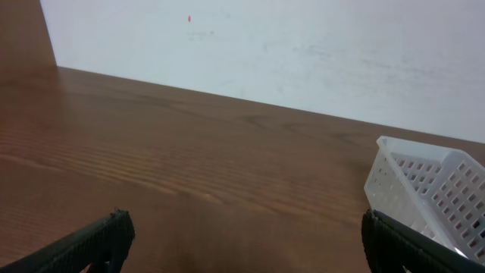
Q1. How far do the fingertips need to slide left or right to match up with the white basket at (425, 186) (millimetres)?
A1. 278 mm right

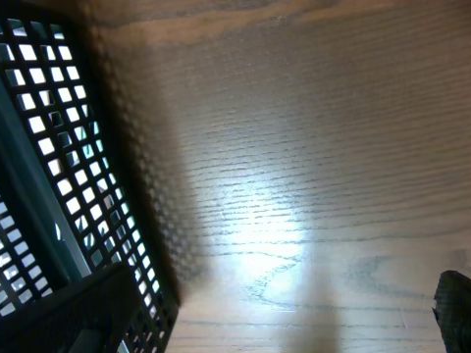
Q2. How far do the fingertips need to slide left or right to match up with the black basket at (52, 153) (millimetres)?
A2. 129 mm left

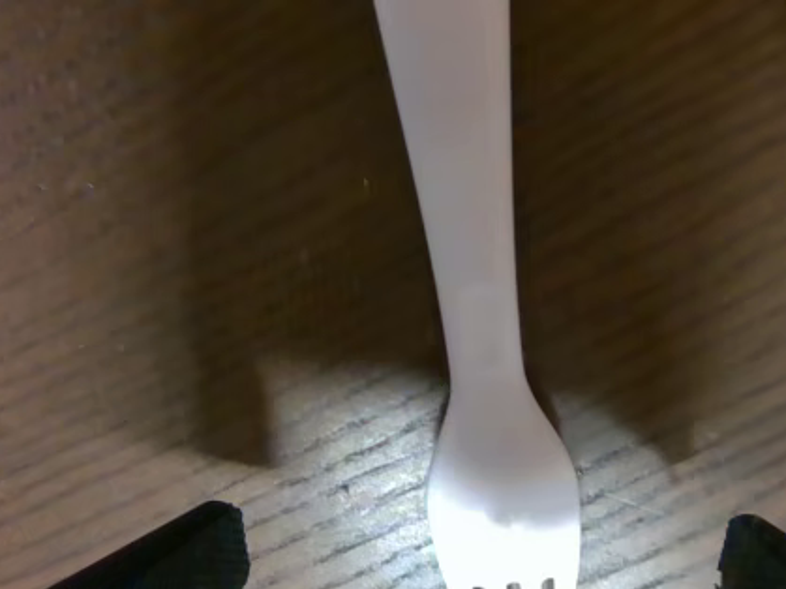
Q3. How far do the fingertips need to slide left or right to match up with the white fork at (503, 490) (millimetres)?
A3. 5 mm right

